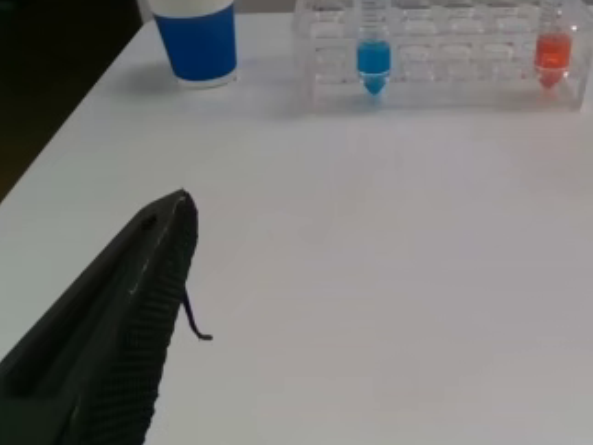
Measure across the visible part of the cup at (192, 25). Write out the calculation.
Physical span: about 6.3 cm
Opposite edges: (158, 27), (234, 24)
Span in pixels = sqrt((234 - 158)^2 + (27 - 24)^2) = 76 px
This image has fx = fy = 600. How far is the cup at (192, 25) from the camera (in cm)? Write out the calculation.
Depth = focal length * physical span / span in pixels = 600 * 6.3 / 76 = 49.7 cm
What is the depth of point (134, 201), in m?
0.414
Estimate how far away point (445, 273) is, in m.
0.352
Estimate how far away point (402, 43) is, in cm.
47.2
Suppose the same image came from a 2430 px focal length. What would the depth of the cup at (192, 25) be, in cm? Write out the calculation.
Depth = focal length * physical span / span in pixels = 2430 * 6.3 / 76 = 201.4 cm
